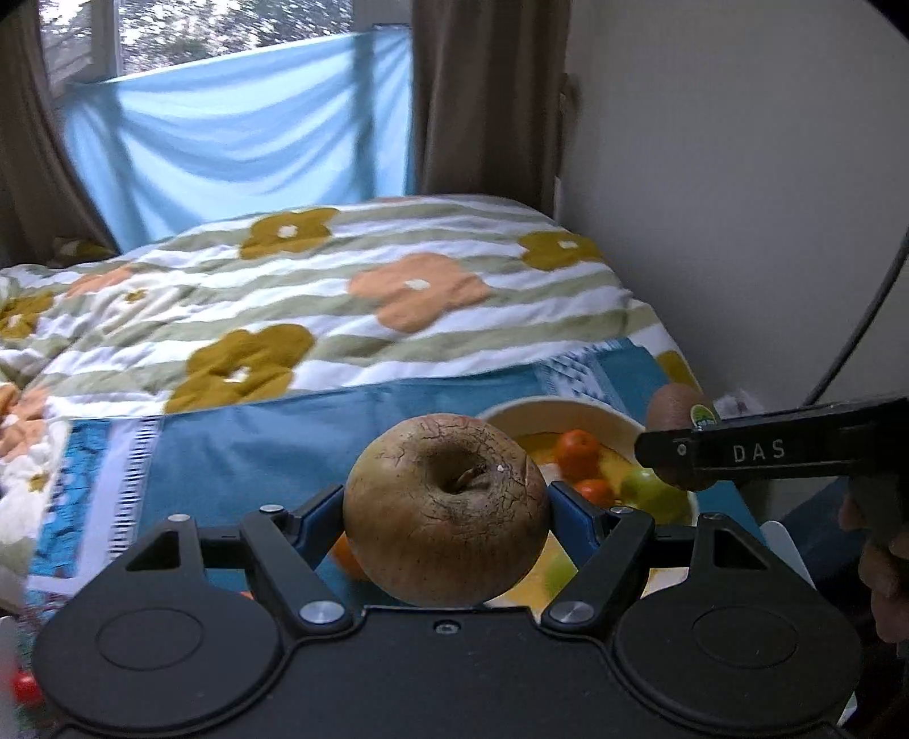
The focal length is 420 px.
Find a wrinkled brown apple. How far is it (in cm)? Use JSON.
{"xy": [446, 506], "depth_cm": 11.3}
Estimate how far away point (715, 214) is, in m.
0.78
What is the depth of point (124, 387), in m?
0.68
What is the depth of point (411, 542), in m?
0.11
